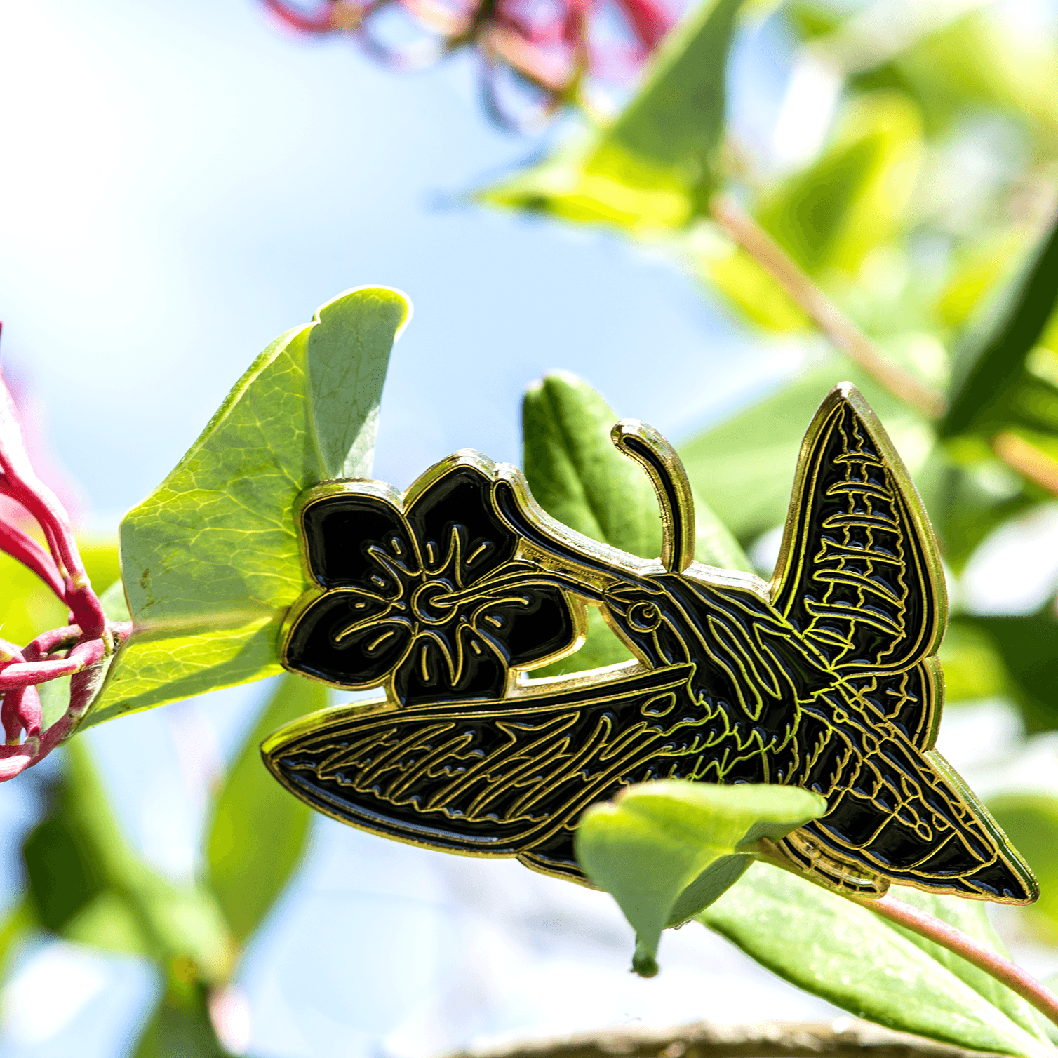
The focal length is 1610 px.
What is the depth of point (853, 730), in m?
0.105
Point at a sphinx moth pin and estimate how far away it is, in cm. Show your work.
Pixel: (653, 711)
Edges: (283, 637), (939, 690)
Span in the image = sqrt((939 - 283)^2 + (690 - 637)^2) = 658 px
True span ≈ 4.3 cm
Distance = focal length * true span / span in the image = 1610 * 4.3 / 658 = 10.5 cm
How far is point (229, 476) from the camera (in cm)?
10.1
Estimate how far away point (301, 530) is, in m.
0.103
